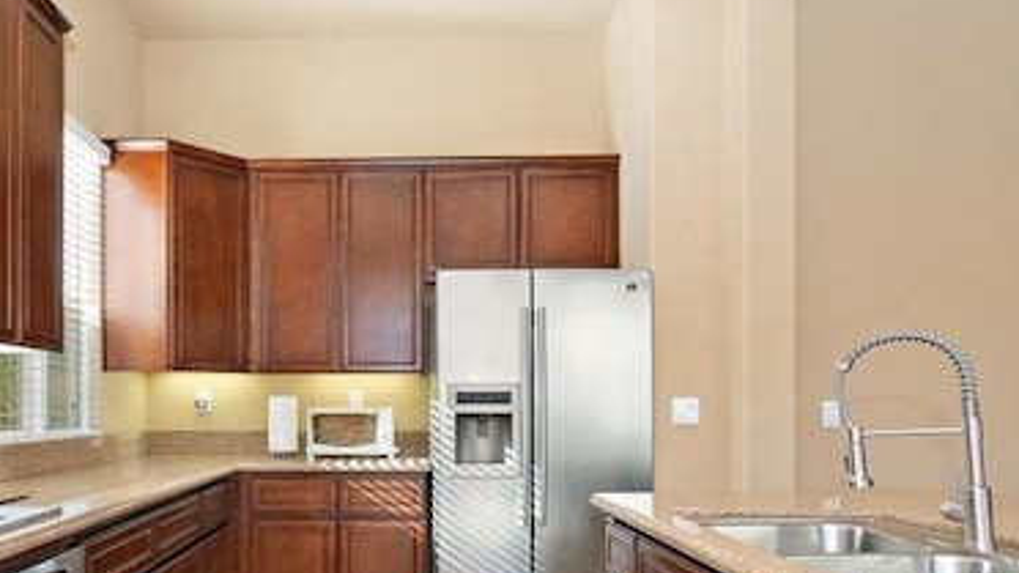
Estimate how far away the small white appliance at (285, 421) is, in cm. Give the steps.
Endpoints: (282, 394), (284, 455)
Physical size ≈ 31.0 cm
Size in pixels = √((284 − 282)² + (455 − 394)²) = 61 px
Focal length ≈ 860 px
Depth = focal length × physical size ÷ size in pixels = 860 × 31.0 ÷ 61 = 437.0 cm
